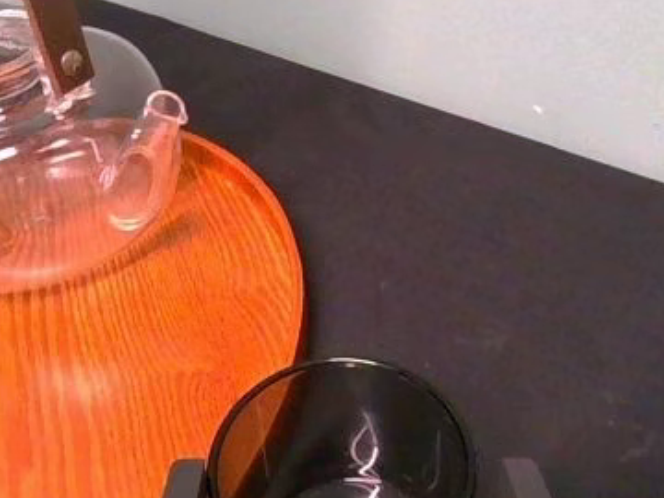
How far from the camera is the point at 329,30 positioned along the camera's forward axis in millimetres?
478

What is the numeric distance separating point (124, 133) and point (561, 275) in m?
0.197

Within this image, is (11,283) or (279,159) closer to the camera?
(11,283)

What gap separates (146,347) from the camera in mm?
295

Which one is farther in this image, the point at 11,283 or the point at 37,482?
the point at 11,283

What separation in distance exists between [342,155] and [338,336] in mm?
140

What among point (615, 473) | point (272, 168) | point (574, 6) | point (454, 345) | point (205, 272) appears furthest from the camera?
point (272, 168)

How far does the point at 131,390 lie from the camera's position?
27.8 cm

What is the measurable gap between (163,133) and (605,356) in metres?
0.193

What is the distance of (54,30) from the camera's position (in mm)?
271

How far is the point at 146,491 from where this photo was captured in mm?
243

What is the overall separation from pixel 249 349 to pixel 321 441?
84mm

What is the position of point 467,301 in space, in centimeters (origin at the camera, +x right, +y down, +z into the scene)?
(5.8, 2.3, 31.1)

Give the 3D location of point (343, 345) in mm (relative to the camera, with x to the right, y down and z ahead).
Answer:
(5, 39, 295)

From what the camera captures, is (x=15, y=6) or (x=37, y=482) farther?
(x=15, y=6)

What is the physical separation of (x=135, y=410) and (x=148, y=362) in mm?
24

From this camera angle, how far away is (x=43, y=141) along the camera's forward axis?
0.289 m

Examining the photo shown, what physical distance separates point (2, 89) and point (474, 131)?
0.820 feet

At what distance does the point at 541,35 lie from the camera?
383 millimetres

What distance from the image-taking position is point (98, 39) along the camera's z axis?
331mm

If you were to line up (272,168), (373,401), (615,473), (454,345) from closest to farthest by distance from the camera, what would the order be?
(373,401), (615,473), (454,345), (272,168)

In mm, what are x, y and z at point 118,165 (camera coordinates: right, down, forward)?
(-86, -34, 295)

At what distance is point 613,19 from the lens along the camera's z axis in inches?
13.93
